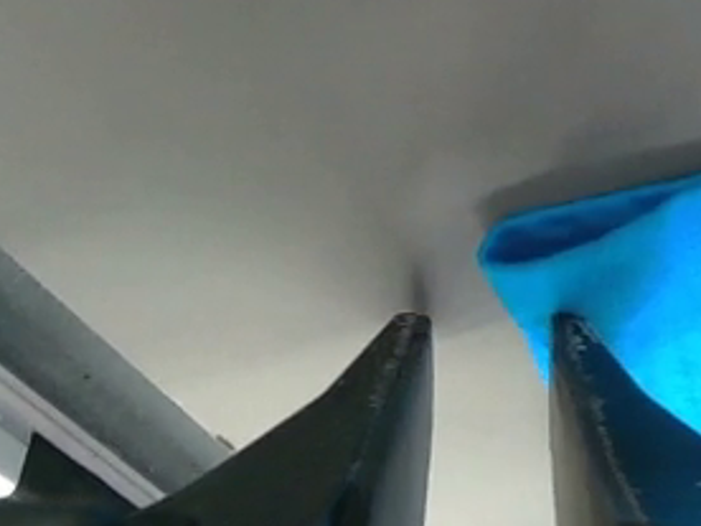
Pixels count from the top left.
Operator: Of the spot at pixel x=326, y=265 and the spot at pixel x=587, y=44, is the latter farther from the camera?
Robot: No.
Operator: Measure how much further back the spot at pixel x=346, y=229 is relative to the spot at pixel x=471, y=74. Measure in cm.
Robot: 2.1 centimeters.
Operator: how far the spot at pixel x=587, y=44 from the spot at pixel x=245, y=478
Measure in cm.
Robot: 6.3 centimeters.
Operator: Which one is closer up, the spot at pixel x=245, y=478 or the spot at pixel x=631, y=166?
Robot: The spot at pixel x=245, y=478.
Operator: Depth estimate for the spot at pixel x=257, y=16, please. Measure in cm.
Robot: 11.3 centimeters.
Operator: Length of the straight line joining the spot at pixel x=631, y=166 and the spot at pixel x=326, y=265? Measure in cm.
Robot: 4.5 centimeters.
